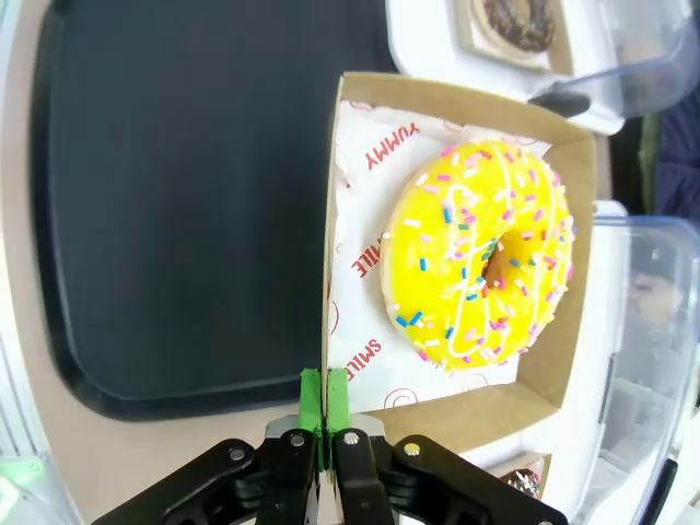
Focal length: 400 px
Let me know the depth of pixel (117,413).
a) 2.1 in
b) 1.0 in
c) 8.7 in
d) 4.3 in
c
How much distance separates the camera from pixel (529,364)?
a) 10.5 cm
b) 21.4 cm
b
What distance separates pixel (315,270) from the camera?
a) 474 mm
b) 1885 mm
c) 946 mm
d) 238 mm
d
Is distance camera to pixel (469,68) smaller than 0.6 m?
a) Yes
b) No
a
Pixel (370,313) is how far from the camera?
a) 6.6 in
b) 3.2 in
a
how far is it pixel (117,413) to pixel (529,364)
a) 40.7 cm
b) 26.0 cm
b
